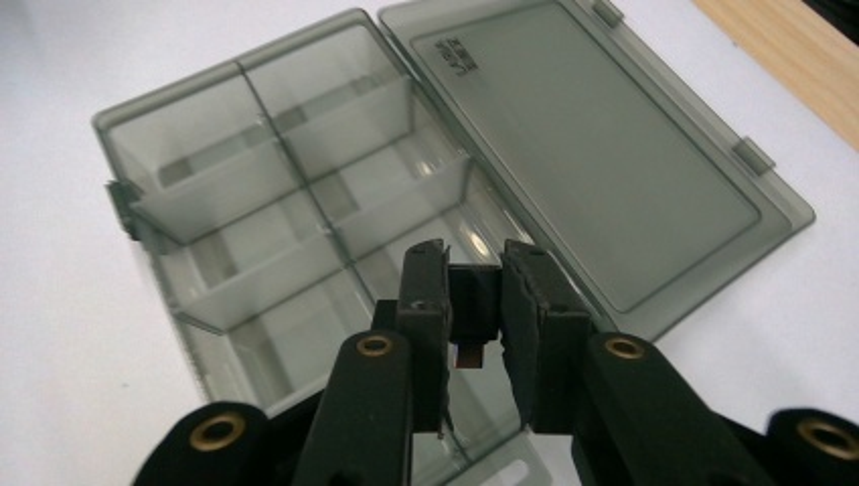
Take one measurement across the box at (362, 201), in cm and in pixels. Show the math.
Real size ≈ 28.4 cm
Opposite edges: (145, 245), (729, 129)
Apparent size = √((729 - 145)² + (245 - 129)²) = 595 px
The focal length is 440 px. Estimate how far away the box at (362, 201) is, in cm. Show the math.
Distance = focal length × real size / apparent size = 440 × 28.4 / 595 = 21.0 cm
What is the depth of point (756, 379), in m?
0.191
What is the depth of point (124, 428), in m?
0.180
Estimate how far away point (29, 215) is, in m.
0.214
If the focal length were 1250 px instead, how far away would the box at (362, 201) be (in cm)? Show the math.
Distance = focal length × real size / apparent size = 1250 × 28.4 / 595 = 59.7 cm
